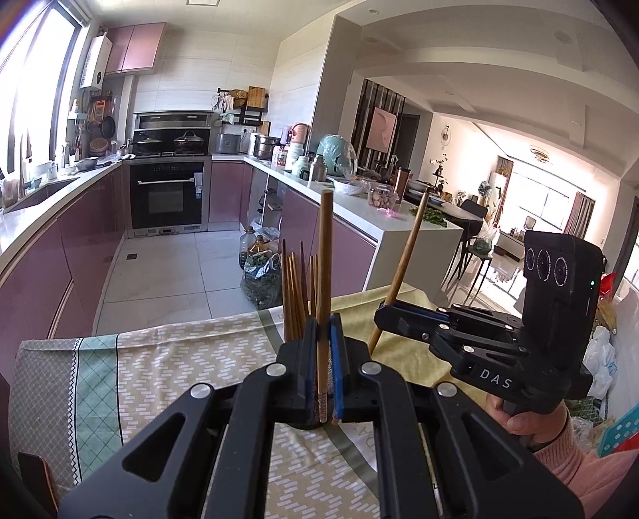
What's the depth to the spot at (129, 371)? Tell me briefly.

Looks like 0.26 metres.

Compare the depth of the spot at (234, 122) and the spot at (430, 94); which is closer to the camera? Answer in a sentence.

The spot at (234, 122) is the nearer one.

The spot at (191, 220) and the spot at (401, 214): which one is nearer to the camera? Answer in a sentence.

The spot at (401, 214) is the nearer one.

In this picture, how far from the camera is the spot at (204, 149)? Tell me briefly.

Close to 2.14 metres.

